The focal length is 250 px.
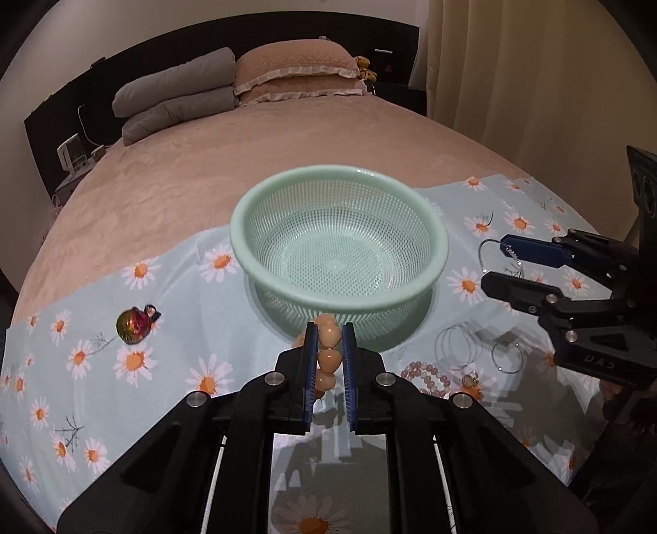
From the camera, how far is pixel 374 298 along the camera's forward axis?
0.561 ft

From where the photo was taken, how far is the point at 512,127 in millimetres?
885

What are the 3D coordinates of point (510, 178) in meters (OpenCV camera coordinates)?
(0.484, -0.235, 0.512)

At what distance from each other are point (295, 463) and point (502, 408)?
0.194m

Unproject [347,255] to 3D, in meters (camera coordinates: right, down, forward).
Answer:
(0.024, -0.015, 0.301)

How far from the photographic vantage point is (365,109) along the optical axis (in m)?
0.848

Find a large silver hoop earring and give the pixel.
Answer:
(485, 250)

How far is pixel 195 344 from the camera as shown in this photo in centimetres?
21.6

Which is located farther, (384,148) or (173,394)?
(384,148)

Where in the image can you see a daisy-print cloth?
(82,390)

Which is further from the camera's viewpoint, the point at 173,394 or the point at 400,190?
the point at 400,190

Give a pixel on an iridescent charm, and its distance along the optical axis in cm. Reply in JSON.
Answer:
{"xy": [131, 324], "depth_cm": 21.2}

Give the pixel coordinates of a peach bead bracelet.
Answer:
[328,356]

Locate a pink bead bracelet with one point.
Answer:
(426, 372)

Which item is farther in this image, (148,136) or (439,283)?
(148,136)

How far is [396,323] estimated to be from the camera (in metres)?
0.242

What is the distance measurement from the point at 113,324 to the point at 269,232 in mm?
235

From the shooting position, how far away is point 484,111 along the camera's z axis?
1001mm

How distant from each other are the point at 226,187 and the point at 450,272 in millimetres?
386

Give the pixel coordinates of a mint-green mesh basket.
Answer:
[262,271]

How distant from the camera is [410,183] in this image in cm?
42.7

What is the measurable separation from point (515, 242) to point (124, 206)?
0.645 m

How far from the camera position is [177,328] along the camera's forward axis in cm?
22.9
